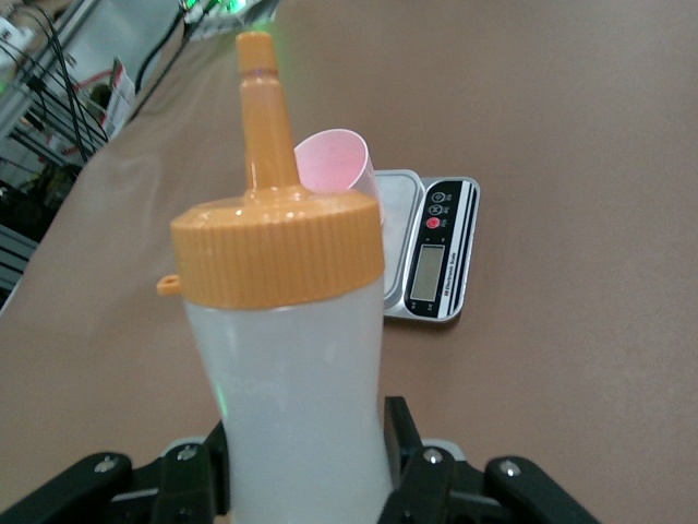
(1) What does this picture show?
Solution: A black gripper holds a squeeze bottle with an orange nozzle cap over a brown surface, with a pink cup and a small digital scale behind it.
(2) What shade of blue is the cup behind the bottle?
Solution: The cup is pink, not blue.
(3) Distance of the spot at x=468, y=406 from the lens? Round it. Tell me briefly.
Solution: The camera is 33 centimetres from the spot at x=468, y=406.
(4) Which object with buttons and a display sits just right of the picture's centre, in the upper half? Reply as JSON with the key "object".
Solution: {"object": "digital scale"}
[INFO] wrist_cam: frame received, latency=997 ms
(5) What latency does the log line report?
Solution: 997 ms
